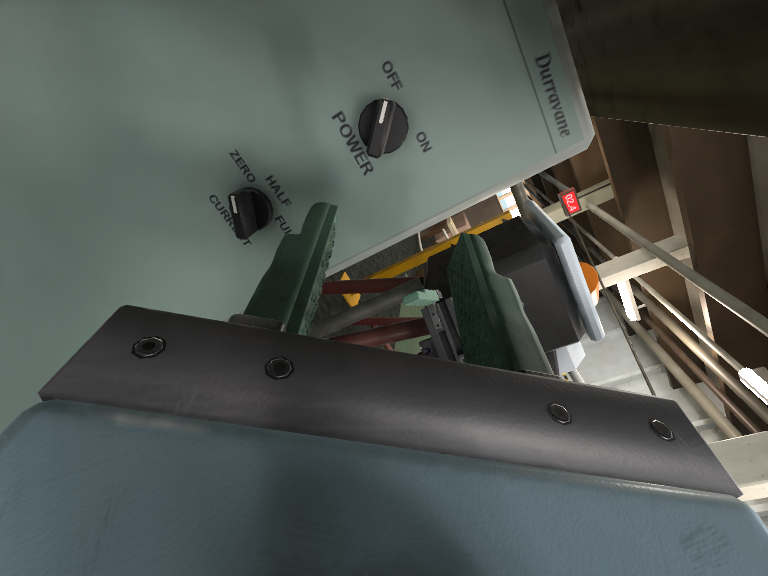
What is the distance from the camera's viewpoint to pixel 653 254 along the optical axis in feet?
13.053

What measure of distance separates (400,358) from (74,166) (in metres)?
0.348

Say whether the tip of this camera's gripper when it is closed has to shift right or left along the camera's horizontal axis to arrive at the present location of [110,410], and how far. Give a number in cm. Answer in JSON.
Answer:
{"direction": "left", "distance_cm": 4.2}

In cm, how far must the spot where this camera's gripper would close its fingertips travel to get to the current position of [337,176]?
13.3

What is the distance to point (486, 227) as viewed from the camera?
1.936 metres

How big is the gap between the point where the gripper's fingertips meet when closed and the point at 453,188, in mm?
126

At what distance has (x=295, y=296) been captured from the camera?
0.093m

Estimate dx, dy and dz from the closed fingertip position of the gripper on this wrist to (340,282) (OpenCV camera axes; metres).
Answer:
(-0.141, 0.003, 0.965)

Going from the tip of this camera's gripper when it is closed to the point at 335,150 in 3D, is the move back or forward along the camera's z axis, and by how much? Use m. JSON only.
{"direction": "forward", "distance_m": 0.103}

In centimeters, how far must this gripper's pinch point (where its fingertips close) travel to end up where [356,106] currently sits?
13.6

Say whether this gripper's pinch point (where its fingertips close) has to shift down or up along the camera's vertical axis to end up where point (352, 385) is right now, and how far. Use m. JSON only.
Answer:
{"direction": "down", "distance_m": 0.037}

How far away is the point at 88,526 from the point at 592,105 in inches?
21.44

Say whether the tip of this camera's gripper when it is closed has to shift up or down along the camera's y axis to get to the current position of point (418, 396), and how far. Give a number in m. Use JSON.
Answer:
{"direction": "down", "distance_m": 0.039}

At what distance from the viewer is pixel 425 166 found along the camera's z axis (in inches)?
9.92

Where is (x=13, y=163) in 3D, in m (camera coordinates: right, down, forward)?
(-0.300, -0.101, 0.288)

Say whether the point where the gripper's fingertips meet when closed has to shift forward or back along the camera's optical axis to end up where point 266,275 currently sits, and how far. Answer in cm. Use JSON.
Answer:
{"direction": "back", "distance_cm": 5.3}

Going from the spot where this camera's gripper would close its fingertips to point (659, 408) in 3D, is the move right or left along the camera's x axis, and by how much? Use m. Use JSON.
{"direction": "right", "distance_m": 0.050}

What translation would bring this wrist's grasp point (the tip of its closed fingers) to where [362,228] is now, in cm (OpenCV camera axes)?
(-2.2, -2.6, 12.8)

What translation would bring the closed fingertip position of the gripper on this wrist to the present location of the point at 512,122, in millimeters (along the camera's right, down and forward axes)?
(79, -88, 81)

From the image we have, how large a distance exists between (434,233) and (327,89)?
15.941 ft
